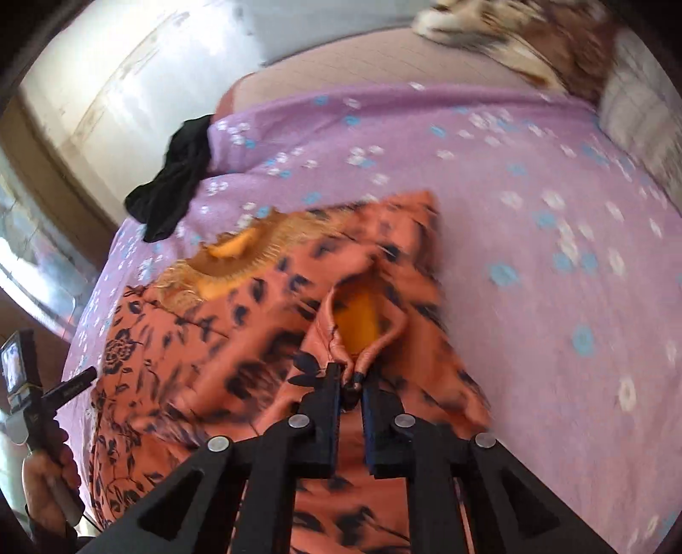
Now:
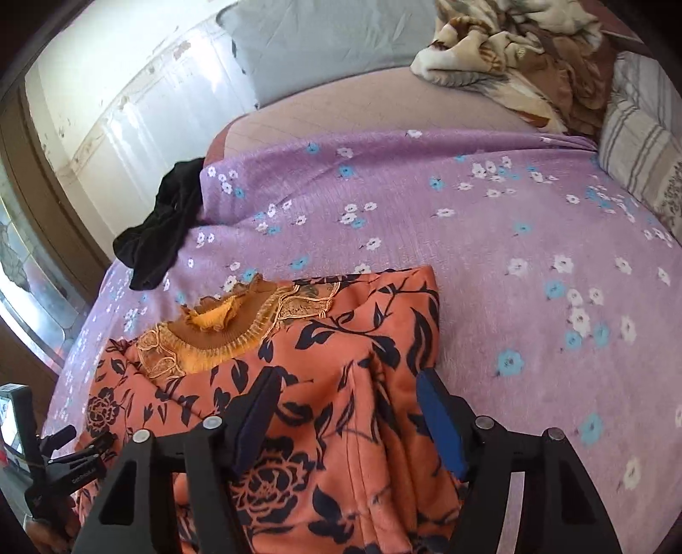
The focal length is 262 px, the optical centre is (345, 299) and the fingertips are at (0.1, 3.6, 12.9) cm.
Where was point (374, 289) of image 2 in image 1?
[381, 210]
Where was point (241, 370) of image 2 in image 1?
[260, 286]
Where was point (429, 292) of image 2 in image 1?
[428, 209]
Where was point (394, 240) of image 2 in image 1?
[399, 177]
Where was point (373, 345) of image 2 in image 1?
[380, 249]
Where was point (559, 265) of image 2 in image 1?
[551, 203]
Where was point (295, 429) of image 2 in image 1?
[308, 322]
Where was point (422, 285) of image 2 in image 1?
[423, 204]
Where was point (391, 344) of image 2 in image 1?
[397, 248]
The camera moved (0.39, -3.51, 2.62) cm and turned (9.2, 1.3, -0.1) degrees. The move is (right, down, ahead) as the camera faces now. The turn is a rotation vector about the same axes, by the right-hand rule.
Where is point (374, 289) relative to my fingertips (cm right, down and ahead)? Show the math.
In image 1: (381, 210)
Lens distortion: too large to triangulate
Depth ≈ 20.9 cm
Right of the camera = (x - centre x) · depth / focal length = (374 - 345) · 20.9 / 262 = 2.3 cm
Down from the camera = (y - centre y) · depth / focal length = (289 - 299) · 20.9 / 262 = -0.8 cm
From the fingertips = (right, down, depth) - fingertips = (2.3, -0.8, 20.9) - (0.1, 3.6, 12.9) = (2.2, -4.4, 8.0) cm
Between the fingers? no
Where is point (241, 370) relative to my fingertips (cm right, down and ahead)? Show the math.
In image 1: (260, 286)
Lens distortion: too large to triangulate
Depth ≈ 20.6 cm
Right of the camera ≈ -8.9 cm
Down from the camera ≈ 6.1 cm
From the fingertips = (right, down, depth) - fingertips = (-8.9, 6.1, 20.6) - (0.1, 3.6, 12.9) = (-9.0, 2.5, 7.7) cm
Between the fingers? no
